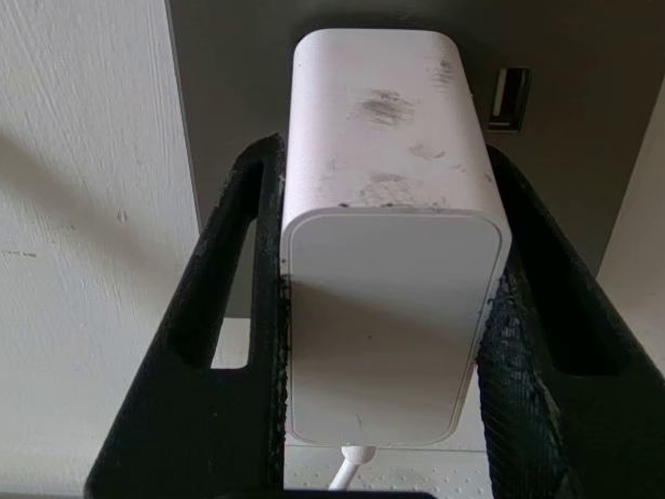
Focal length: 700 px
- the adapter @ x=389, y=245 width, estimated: 3.0 cm
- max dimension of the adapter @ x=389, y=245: 7.1 cm
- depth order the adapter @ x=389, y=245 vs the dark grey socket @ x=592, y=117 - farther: the dark grey socket
